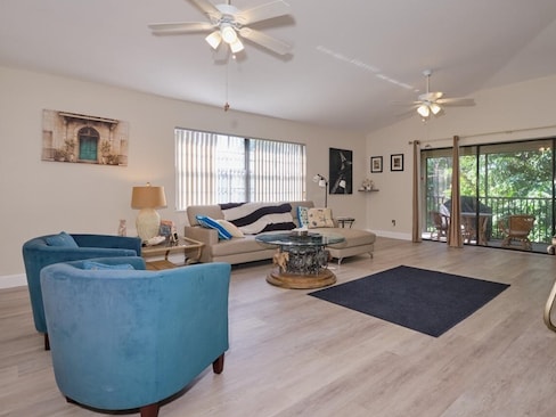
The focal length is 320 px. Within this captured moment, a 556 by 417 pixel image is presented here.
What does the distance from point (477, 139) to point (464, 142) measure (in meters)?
0.26

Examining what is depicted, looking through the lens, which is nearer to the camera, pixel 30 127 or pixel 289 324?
pixel 289 324

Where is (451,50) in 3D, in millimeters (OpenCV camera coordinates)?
(2409, -2183, 4157)

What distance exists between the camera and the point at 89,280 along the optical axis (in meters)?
1.53

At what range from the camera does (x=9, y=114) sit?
3.97m

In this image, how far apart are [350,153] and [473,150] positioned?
2.65 metres

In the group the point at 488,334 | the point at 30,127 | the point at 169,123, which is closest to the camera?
the point at 488,334

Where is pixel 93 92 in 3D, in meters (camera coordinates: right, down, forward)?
(-2.37, -1.52, 4.42)

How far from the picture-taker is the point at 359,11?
128 inches

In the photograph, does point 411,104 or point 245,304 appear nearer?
point 245,304

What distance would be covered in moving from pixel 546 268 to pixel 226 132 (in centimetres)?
539

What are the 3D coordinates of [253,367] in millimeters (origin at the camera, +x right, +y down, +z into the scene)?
(-143, 1009, 2117)

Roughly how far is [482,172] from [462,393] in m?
5.50

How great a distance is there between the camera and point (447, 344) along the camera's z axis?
2284 mm

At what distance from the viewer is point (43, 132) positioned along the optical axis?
4143mm

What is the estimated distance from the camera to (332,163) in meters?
7.24

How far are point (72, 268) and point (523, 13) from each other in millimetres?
5025

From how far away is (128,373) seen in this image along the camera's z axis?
157cm

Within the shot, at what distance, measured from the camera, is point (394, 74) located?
477 centimetres

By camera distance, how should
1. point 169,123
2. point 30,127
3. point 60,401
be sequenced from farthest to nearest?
1. point 169,123
2. point 30,127
3. point 60,401

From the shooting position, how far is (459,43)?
400cm

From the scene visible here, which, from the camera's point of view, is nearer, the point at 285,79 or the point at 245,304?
the point at 245,304

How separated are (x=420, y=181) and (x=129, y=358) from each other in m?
6.77
